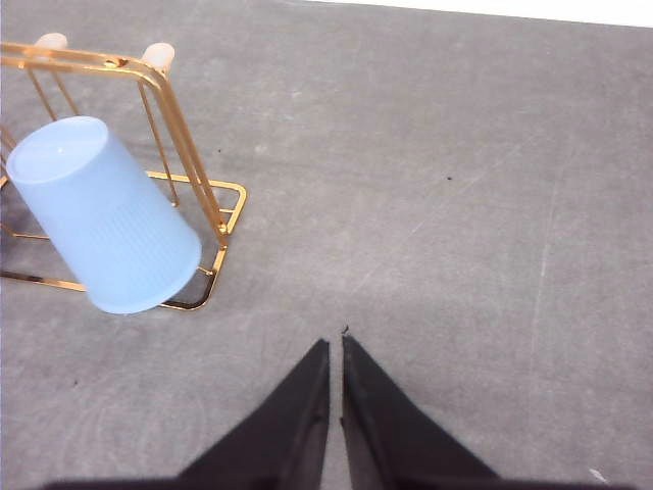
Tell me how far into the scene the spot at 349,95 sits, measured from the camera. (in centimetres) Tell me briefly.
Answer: About 50.9 cm.
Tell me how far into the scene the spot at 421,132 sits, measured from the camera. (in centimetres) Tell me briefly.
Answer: About 47.4 cm.
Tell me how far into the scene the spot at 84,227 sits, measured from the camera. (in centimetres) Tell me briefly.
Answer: About 26.1 cm.
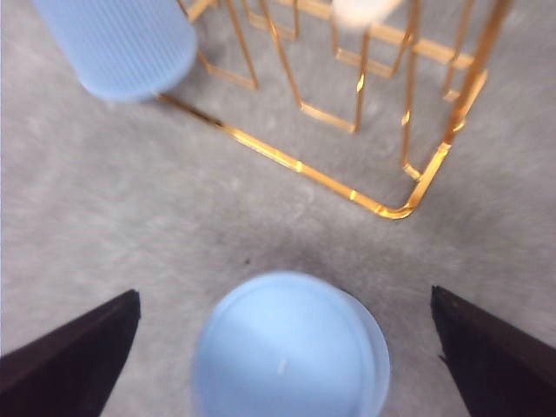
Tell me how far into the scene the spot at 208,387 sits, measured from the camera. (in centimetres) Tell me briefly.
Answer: About 11.8 cm.
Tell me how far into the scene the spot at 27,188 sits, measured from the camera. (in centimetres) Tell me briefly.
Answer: About 28.8 cm.
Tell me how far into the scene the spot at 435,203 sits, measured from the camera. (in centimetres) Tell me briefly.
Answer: About 24.0 cm.
